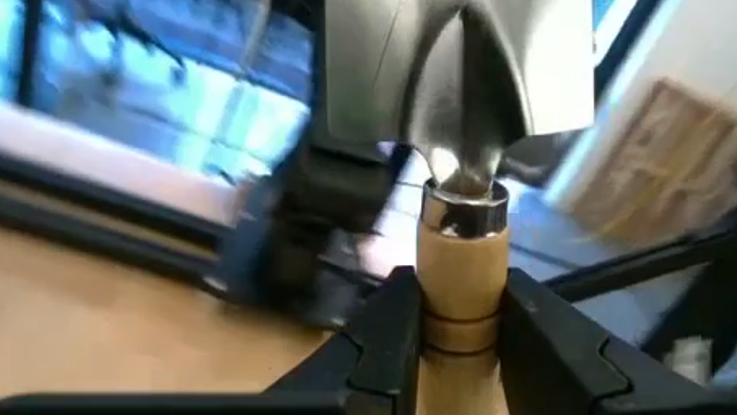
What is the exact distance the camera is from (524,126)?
0.086m

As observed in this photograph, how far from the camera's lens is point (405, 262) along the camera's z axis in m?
0.601

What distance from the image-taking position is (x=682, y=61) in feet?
9.189

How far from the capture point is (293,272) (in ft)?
1.449

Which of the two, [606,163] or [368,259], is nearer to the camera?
[368,259]

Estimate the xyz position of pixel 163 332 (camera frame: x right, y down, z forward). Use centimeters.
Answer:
(-15.1, 9.3, 40.1)

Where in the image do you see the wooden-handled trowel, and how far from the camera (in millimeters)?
(461,145), 87 millimeters

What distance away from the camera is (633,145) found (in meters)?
3.108

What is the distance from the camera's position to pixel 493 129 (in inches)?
3.39

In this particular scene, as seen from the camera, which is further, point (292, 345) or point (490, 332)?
point (292, 345)

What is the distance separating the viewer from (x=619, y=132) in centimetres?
310.1

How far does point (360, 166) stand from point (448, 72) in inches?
13.05

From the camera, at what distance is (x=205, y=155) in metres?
2.241

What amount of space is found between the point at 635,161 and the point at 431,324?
3480mm

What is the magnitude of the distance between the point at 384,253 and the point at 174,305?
245 mm

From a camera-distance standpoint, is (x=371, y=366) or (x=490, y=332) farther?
(x=490, y=332)

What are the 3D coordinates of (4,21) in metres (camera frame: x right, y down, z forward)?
(-1.711, -0.874, 2.573)

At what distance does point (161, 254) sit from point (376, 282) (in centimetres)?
19.5
